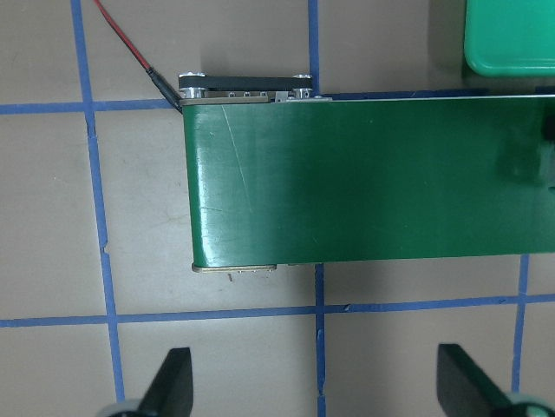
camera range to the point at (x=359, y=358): 48.6 cm.
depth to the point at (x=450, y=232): 38.5 cm.
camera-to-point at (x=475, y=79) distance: 42.9 cm.
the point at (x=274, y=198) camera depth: 37.3 cm.
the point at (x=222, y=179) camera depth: 36.8 cm.
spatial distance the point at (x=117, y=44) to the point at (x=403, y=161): 31.0 cm.
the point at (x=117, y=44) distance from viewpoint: 41.1 cm.
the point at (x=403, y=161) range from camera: 37.2 cm.
